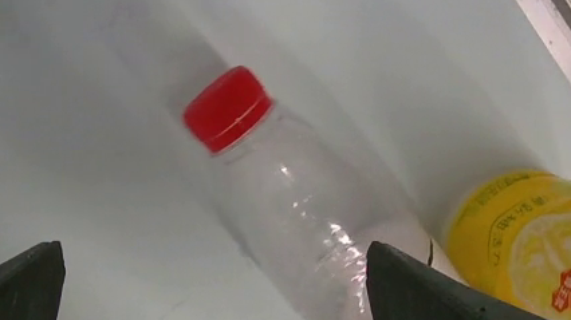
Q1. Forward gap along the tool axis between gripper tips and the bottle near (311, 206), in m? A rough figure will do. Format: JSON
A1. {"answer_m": 0.06}

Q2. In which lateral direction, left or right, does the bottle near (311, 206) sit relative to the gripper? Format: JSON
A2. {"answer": "right"}

